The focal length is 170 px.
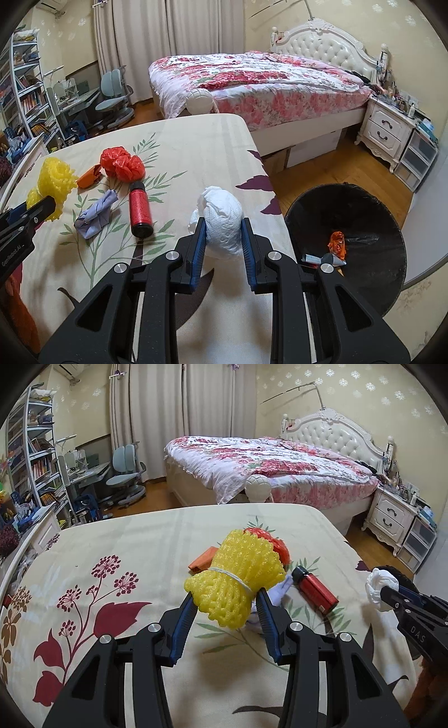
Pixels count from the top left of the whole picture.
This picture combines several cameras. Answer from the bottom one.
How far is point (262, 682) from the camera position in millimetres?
123

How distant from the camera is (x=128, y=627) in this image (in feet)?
0.532

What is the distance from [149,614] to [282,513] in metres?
0.330

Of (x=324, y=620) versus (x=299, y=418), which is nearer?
(x=324, y=620)

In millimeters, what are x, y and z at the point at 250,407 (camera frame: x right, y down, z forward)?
(494, -2742, 2371)

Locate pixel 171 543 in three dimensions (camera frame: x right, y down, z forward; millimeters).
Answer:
(-92, -16, 282)

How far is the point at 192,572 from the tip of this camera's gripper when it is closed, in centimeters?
11.0

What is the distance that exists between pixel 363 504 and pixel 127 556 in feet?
6.065

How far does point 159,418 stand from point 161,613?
2.912 meters

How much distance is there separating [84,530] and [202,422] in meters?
2.863

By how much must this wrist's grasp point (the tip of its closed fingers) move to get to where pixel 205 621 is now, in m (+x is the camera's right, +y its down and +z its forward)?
(-0.021, 0.041, 0.044)

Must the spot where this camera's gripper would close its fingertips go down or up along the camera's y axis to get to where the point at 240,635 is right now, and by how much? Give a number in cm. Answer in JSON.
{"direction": "down", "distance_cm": 5.1}

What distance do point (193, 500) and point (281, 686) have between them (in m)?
1.260

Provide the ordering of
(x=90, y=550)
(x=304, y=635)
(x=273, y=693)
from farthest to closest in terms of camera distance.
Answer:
(x=90, y=550)
(x=273, y=693)
(x=304, y=635)

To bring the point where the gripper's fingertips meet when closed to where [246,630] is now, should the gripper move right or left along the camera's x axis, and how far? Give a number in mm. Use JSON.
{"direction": "right", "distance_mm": 23}

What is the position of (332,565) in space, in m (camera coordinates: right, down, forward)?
(0.175, 0.021, 0.240)

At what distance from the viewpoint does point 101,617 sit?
0.549 feet

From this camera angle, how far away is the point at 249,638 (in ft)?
0.524

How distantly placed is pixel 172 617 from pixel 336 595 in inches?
8.36

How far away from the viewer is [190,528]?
31.3cm

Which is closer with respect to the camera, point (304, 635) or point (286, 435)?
point (304, 635)

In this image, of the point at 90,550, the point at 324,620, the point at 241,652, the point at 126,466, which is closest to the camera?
the point at 241,652

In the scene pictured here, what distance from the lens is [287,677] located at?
124 mm

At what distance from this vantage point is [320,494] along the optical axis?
801 millimetres

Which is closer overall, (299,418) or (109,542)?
(109,542)

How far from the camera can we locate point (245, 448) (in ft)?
3.771

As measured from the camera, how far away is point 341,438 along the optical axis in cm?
151.9
